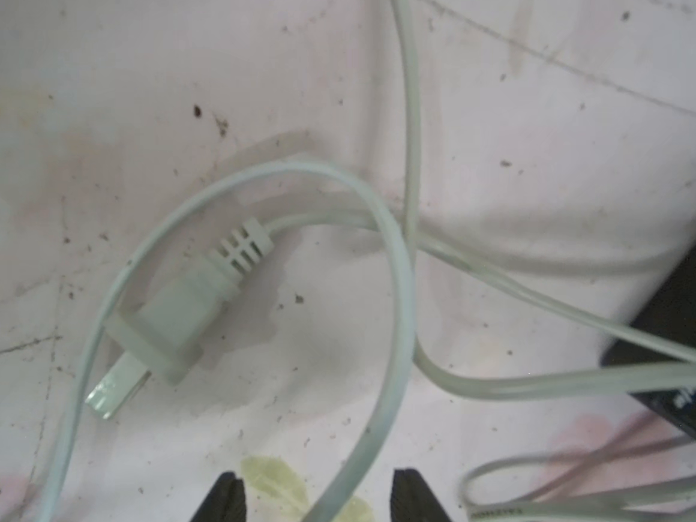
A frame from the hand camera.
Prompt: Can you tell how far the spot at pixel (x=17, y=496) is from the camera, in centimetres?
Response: Around 11.0 centimetres.

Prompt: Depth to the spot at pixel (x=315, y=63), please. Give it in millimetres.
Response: Around 94 millimetres.

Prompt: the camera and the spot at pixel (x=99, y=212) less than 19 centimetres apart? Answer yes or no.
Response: Yes.

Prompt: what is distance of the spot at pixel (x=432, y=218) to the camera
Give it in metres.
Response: Around 0.107 metres.

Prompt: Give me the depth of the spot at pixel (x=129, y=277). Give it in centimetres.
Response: Around 9.9 centimetres.

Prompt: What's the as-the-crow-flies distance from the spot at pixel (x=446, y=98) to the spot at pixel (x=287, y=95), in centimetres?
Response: Around 3.9 centimetres.

